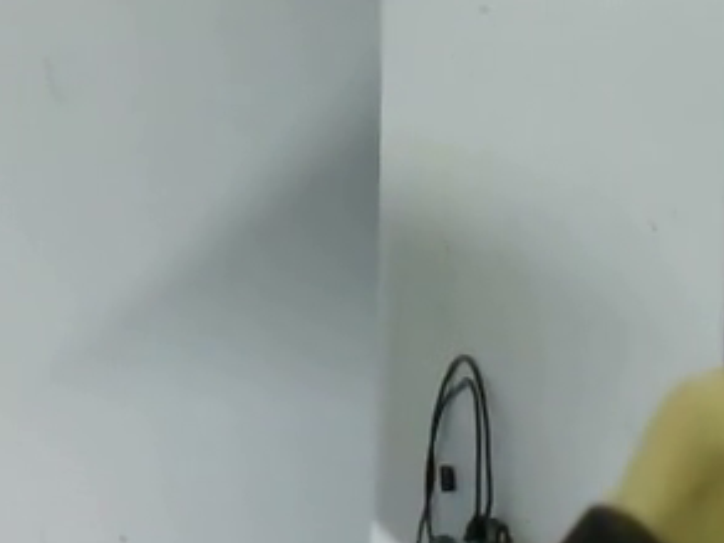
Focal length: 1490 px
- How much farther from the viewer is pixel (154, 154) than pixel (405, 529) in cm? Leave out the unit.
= 18.0
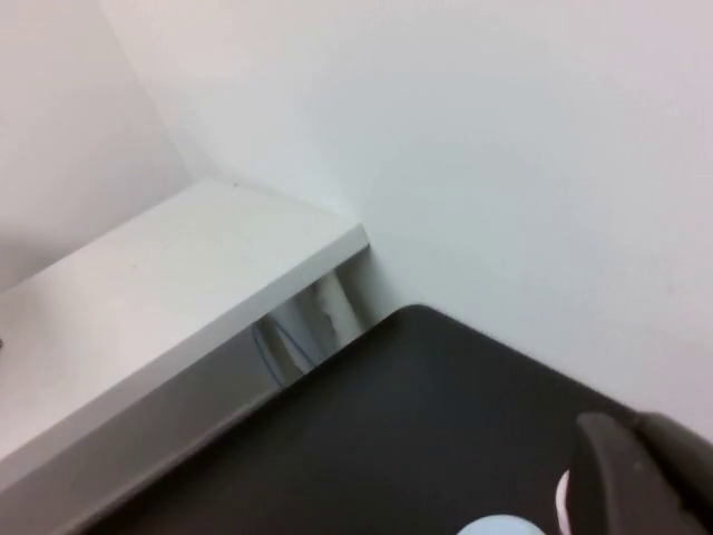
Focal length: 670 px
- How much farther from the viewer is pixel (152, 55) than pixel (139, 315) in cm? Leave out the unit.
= 27.7
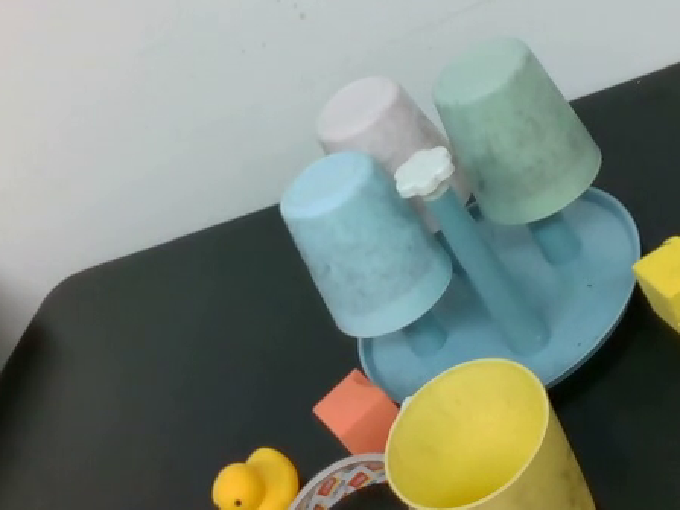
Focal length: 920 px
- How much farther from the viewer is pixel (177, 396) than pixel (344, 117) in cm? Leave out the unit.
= 17.8
